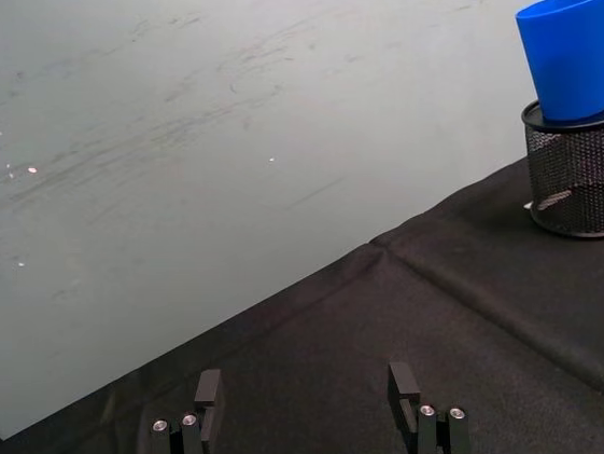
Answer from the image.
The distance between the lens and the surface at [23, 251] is 60 centimeters.
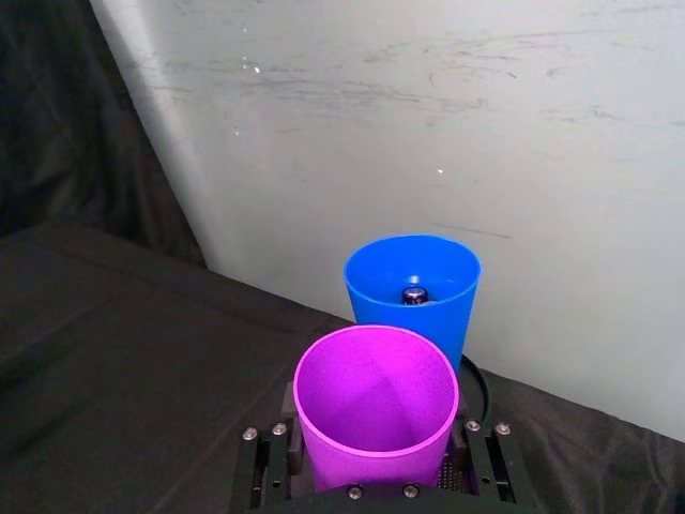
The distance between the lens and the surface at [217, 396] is 37 centimeters.
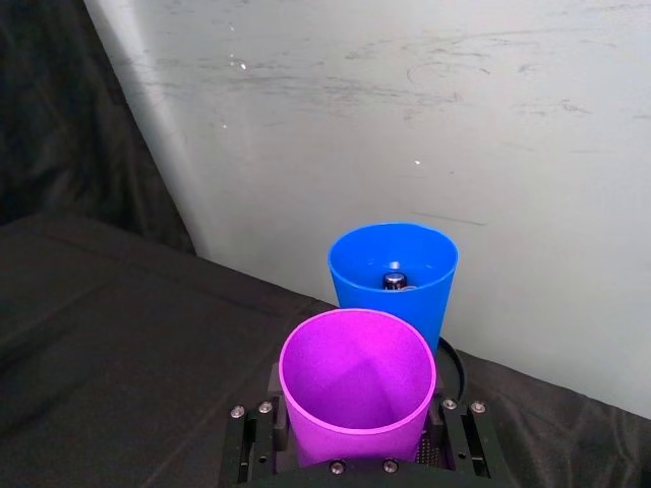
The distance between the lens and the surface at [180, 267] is 52 centimeters.
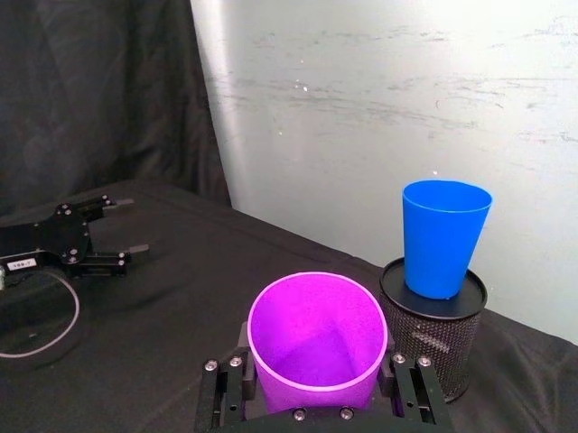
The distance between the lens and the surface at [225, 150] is 110 centimeters.
